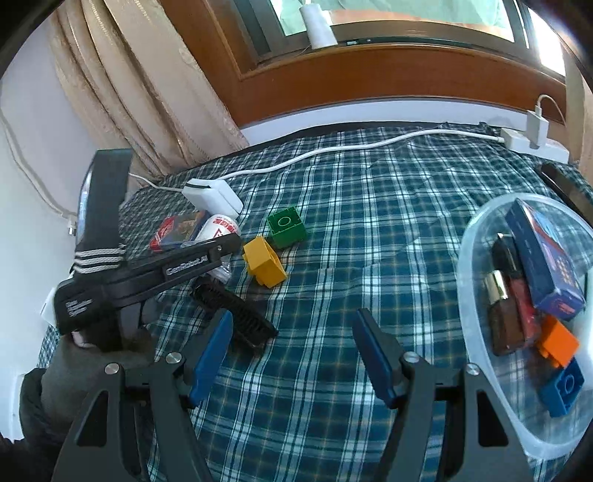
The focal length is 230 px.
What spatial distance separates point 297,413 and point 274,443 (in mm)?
28

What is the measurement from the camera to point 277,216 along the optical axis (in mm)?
226

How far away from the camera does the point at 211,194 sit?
0.815 ft

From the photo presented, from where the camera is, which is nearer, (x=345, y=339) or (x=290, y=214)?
(x=345, y=339)

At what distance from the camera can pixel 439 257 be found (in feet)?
0.516

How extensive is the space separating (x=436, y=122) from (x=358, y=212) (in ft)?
1.068

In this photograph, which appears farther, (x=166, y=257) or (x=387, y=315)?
(x=387, y=315)

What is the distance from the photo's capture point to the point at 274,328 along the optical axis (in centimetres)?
16.0

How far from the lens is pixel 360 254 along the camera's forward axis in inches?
7.47

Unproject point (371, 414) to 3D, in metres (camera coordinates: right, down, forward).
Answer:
(0.047, 0.097, 0.106)

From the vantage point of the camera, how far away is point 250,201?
294 mm

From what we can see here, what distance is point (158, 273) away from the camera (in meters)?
0.113

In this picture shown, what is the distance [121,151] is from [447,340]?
0.244 metres

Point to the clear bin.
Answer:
[471,297]

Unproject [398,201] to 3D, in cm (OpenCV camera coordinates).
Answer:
(11.1, -5.5, 21.7)

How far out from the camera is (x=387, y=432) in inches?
3.72

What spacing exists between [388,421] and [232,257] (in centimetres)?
20.6

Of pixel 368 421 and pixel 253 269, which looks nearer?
pixel 368 421
